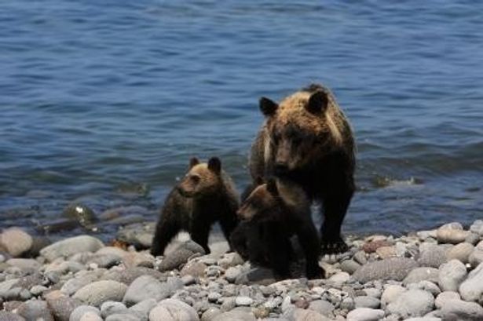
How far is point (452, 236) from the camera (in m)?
19.125
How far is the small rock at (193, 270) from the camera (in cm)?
1864.1
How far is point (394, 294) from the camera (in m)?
15.906
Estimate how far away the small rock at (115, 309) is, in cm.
1607.8
